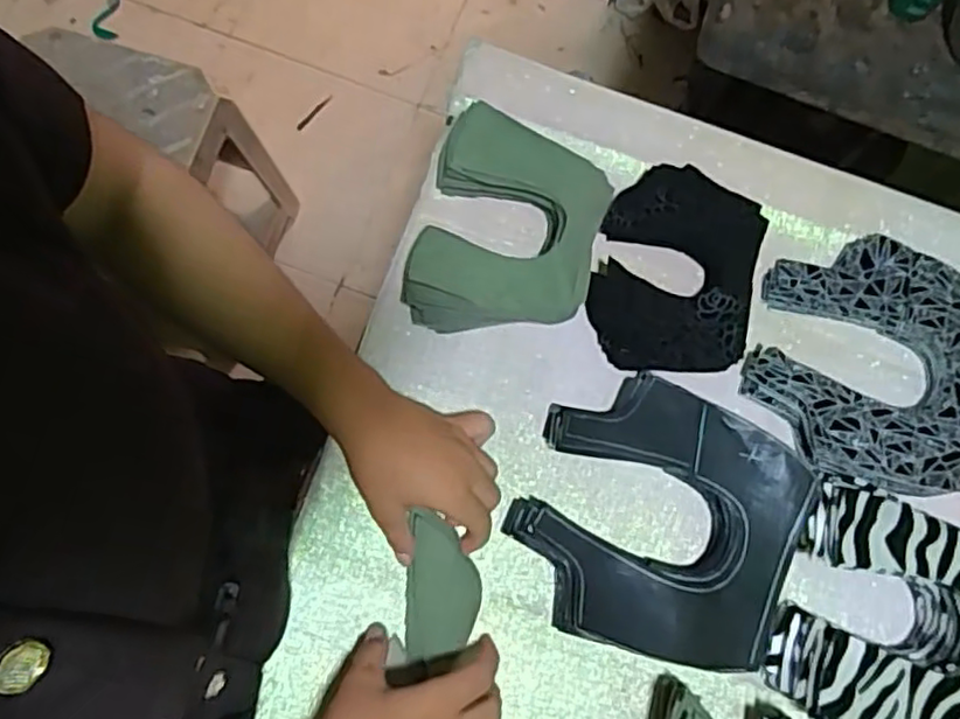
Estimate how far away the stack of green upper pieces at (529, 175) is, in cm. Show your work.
Edges: (509, 116), (442, 333)
Real size ~ 17.8 cm
Size in pixels = sqrt((509 - 442)**2 + (333 - 116)**2) = 227 px
Focal length ~ 730 px
Depth = focal length * real size / size in pixels = 730 * 17.8 / 227 = 57.2 cm
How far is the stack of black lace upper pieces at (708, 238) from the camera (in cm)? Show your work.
Edges: (671, 165), (671, 372)
Real size ~ 16.3 cm
Size in pixels = 372 - 165 = 207 px
Depth = focal length * real size / size in pixels = 730 * 16.3 / 207 = 57.5 cm
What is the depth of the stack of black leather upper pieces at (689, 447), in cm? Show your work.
Edges: (510, 504), (781, 592)
Real size ~ 20.5 cm
Size in pixels = sqrt((781 - 510)**2 + (592 - 504)**2) = 285 px
Depth = focal length * real size / size in pixels = 730 * 20.5 / 285 = 52.5 cm
